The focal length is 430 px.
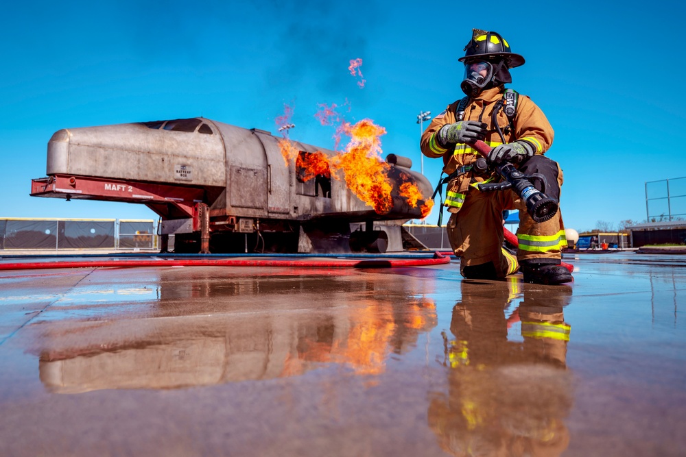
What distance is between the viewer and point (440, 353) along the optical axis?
104 cm

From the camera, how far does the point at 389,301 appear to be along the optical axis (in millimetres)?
2037

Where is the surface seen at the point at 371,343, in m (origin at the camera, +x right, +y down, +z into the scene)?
(0.08, 0.31, 1.15)

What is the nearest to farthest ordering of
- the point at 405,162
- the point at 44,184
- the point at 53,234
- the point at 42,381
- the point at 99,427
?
the point at 99,427 → the point at 42,381 → the point at 44,184 → the point at 405,162 → the point at 53,234

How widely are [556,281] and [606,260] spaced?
6.20m

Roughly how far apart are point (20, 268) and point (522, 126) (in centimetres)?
491

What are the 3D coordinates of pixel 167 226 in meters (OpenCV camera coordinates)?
(-3.73, -0.04, 9.10)

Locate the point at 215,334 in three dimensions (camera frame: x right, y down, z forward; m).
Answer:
(-0.37, 0.31, 1.25)

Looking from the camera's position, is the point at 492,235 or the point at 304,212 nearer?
the point at 492,235

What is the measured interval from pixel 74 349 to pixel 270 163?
8.31 metres

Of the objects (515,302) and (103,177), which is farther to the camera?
(103,177)

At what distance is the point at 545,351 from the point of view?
1.04 m

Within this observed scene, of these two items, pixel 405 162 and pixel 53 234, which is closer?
pixel 405 162

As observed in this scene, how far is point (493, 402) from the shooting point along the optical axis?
704 mm

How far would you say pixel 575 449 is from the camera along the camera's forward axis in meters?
0.55

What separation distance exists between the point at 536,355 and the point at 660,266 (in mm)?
5875

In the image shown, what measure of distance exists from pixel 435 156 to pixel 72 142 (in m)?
6.05

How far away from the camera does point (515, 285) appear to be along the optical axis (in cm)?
291

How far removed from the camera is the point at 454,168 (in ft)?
11.7

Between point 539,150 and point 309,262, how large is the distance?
8.46ft

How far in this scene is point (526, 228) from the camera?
10.1 ft

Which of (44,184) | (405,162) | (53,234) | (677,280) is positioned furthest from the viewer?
(53,234)

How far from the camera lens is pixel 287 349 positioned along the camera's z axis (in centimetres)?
108
